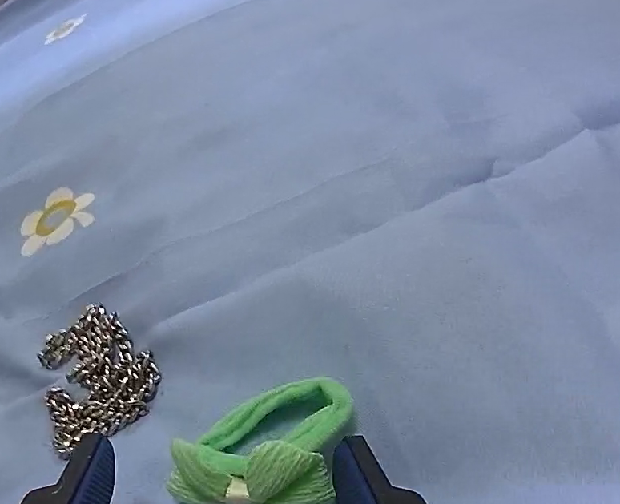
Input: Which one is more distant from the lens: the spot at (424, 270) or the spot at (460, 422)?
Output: the spot at (424, 270)
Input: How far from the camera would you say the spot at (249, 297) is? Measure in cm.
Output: 16.8 centimeters
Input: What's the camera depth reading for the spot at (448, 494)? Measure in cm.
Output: 10.9 centimeters
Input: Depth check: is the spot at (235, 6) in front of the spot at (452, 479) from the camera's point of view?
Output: no
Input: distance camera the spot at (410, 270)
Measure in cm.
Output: 15.9 centimeters
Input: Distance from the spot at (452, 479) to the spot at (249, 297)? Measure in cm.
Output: 9.0 centimeters
